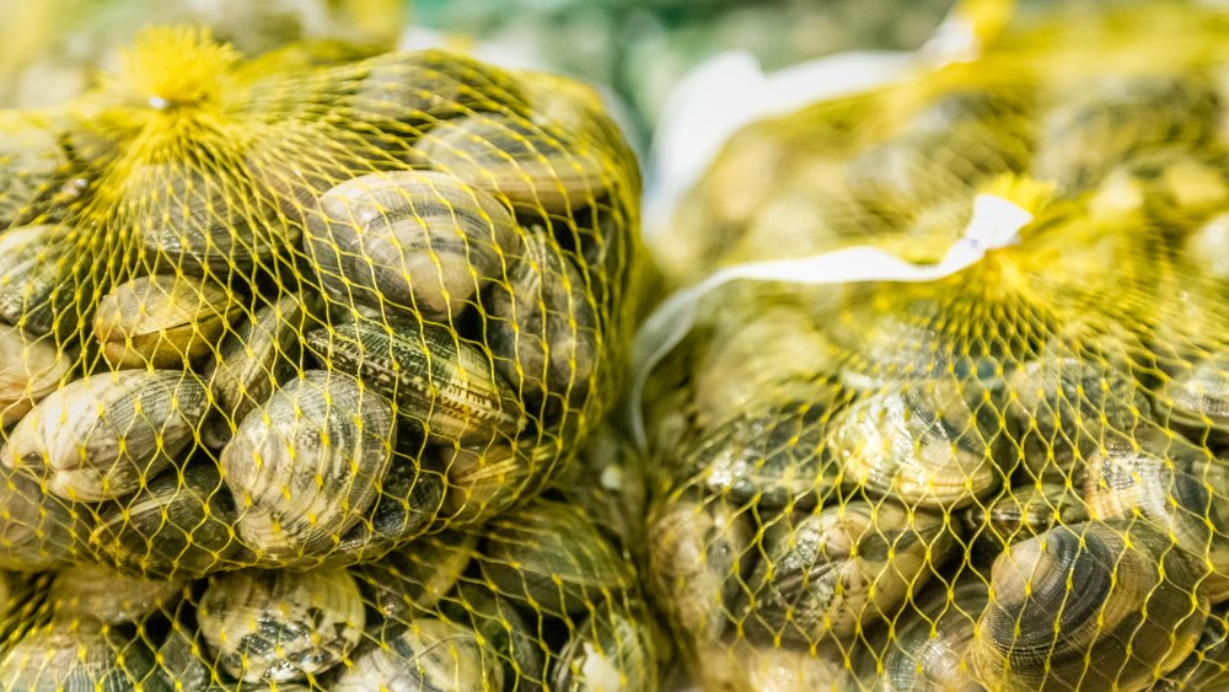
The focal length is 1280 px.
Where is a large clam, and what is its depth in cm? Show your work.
Location: (408, 242)
Edge pixels: (307, 242), (519, 242)
Apparent span = 519 - 307 = 212 px
Real span ≈ 3.8 cm
Distance = focal length × real span / apparent span = 1280 × 3.8 / 212 = 22.9 cm
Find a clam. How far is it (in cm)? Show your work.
Location: (841, 569)
Edge pixels: (742, 611), (949, 525)
Apparent span = √((949 - 742)² + (611 - 525)²) = 224 px
Real span ≈ 4.2 cm
Distance = focal length × real span / apparent span = 1280 × 4.2 / 224 = 24.0 cm
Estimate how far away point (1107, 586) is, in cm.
22.1
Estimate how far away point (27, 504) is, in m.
0.226
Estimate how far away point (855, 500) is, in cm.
24.4
